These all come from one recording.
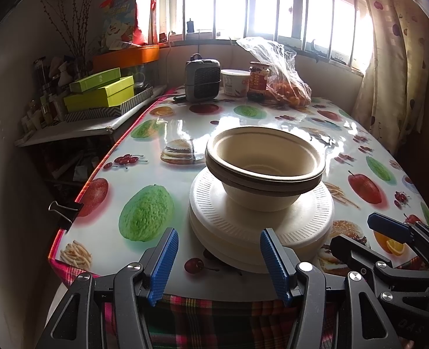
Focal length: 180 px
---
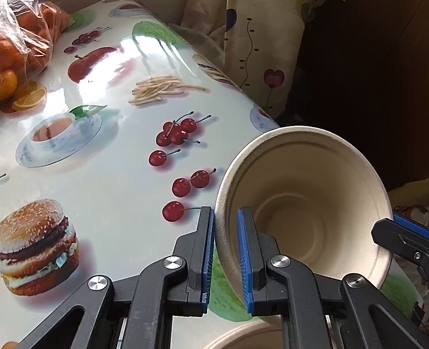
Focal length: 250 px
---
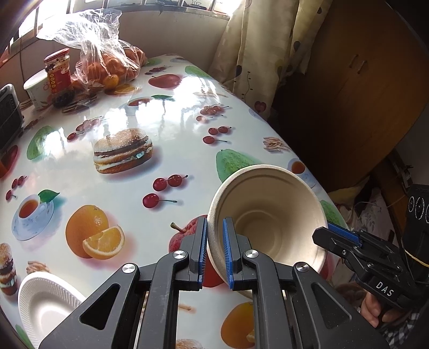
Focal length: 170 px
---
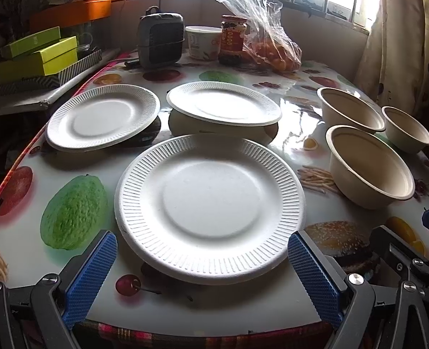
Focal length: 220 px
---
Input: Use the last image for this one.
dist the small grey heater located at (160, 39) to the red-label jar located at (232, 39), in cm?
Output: 17.9 cm
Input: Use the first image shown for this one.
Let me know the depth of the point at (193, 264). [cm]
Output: 16.3 cm
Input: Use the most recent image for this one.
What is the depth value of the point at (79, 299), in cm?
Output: 6.3 cm
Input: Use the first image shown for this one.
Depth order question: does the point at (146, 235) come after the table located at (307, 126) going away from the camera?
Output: nope
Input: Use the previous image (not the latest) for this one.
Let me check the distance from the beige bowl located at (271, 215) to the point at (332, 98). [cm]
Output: 84.4 cm
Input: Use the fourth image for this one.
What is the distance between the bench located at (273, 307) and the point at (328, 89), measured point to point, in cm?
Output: 35.4 cm
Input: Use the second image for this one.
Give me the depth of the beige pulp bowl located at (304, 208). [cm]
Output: 18.0 cm
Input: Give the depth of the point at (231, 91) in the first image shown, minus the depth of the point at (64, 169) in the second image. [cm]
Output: 36.8 cm
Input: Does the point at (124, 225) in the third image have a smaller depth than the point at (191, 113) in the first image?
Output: yep
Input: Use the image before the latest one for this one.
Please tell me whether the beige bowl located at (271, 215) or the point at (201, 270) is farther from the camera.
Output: the beige bowl located at (271, 215)
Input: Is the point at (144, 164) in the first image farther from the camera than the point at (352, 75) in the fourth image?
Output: nope
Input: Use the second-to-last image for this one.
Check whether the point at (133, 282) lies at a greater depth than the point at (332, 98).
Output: nope
